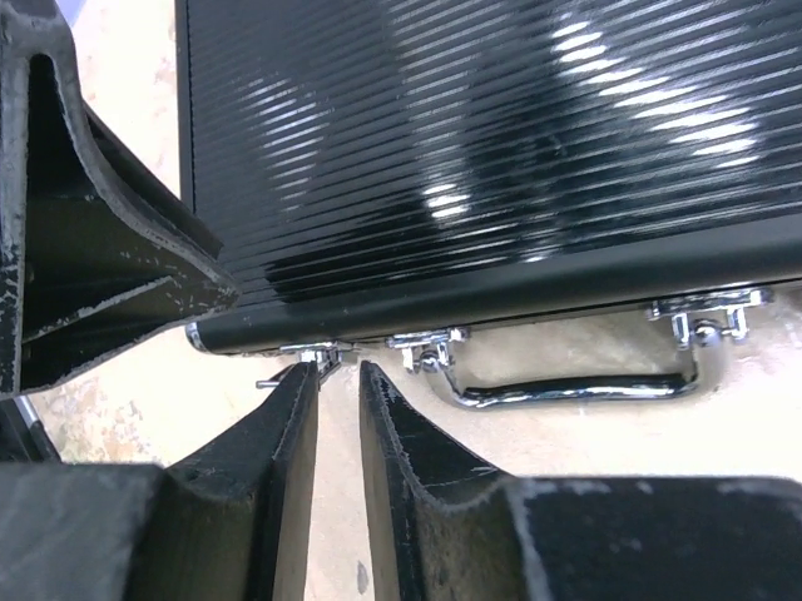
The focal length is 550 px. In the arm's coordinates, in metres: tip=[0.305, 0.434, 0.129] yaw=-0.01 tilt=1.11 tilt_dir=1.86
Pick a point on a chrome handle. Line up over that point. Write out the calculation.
Chrome handle: at (663, 387)
Going straight down, the gripper lands at: (454, 411)
Offset right in the picture ≈ 0.078 m
Offset up in the picture ≈ 0.007 m
Picture right, in the arm's axes = (cos(yaw), sin(yaw)) = (cos(-0.01), sin(-0.01)) = (1.000, -0.010)
Picture up, in the arm's axes = (-sin(yaw), cos(yaw)) = (0.010, 1.000)
Move = offset right * picture right + offset up * picture up = 0.078 * (1.000, -0.010) + 0.007 * (0.010, 1.000) = (0.078, 0.006) m
Goal = tip + move = (0.305, 0.434) + (0.078, 0.006) = (0.383, 0.440) m
Distance to move = sqrt(0.078^2 + 0.006^2) = 0.078 m
Lined up before the move (within 0.02 m)? 0.078 >= 0.02, so no
